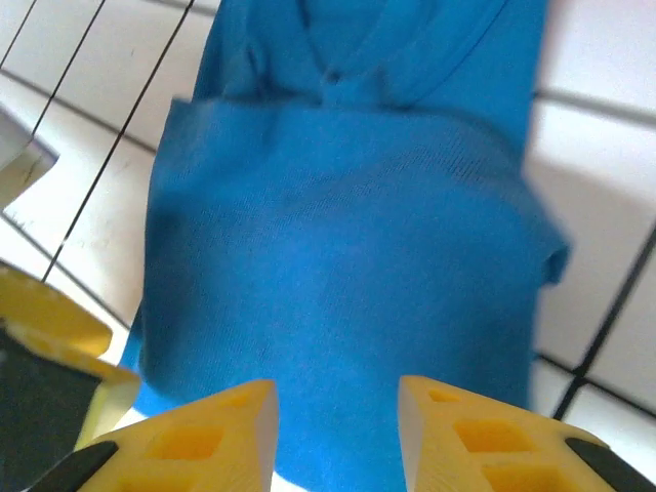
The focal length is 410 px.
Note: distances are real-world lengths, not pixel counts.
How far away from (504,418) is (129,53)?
33.4 cm

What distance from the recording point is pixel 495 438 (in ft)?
0.23

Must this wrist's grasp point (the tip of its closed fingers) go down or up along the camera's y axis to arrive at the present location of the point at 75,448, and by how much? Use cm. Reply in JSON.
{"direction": "down", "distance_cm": 3.7}

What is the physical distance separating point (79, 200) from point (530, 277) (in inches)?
11.28

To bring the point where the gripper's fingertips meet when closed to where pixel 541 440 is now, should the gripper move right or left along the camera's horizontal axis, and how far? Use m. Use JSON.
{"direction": "right", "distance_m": 0.031}

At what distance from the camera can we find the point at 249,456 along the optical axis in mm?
67

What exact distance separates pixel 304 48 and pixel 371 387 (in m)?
0.18

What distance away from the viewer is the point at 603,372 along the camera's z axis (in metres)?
0.14

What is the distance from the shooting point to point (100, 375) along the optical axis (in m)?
0.15

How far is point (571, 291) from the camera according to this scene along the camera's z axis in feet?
0.50

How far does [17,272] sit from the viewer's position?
189mm

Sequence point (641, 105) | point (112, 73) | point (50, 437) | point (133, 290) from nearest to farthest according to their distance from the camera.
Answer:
point (50, 437) → point (641, 105) → point (133, 290) → point (112, 73)

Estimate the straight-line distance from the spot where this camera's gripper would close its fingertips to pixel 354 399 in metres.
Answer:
0.07

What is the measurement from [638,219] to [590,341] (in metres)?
0.05

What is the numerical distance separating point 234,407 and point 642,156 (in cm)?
17.1

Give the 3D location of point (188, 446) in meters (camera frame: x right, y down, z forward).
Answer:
(-0.025, 0.035, 0.072)

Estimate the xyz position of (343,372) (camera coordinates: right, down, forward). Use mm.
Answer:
(6, 48, 160)

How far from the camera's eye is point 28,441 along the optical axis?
132 millimetres

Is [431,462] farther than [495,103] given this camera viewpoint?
No

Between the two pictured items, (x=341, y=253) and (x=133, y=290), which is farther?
(x=133, y=290)

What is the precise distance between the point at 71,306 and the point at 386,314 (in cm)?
15.5

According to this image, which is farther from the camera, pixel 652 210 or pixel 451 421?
pixel 652 210

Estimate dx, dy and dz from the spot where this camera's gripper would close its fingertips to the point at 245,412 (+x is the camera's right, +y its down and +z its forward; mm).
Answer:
(-17, -5, -19)

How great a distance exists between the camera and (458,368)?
149 mm

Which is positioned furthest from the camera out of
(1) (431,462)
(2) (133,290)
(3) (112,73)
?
(3) (112,73)

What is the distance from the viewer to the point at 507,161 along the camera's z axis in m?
0.16

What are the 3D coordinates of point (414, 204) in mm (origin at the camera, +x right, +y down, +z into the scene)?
(35, -19, 164)
